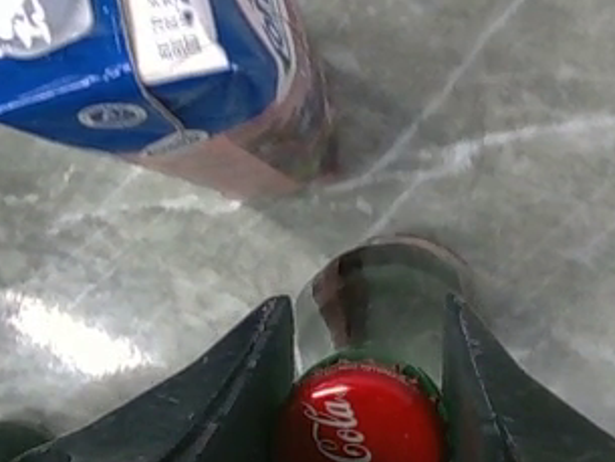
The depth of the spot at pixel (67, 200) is forty-three centimetres.
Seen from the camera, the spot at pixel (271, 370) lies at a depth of eleven centimetres.
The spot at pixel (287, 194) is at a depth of forty-one centimetres.
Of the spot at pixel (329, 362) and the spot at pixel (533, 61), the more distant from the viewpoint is the spot at pixel (533, 61).
